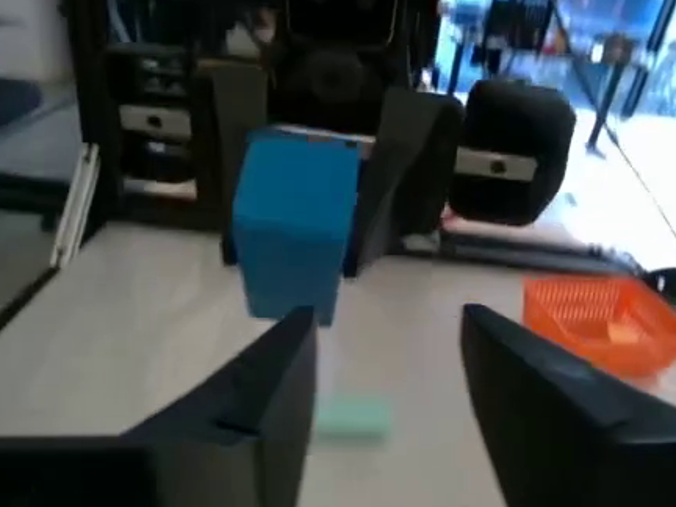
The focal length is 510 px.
real distance the spot at [346, 437] to the spot at [86, 147] ... 467 mm
the spot at [346, 437] observed depth ... 419 mm
the spot at [590, 454] camera distance ... 62 mm
the spot at [280, 154] z distance from camera ... 126 mm
the spot at [47, 218] depth value ... 675 mm
nearer of the spot at [362, 442] and the spot at [86, 147] ... the spot at [362, 442]
the spot at [232, 418] distance to camera ... 62 mm
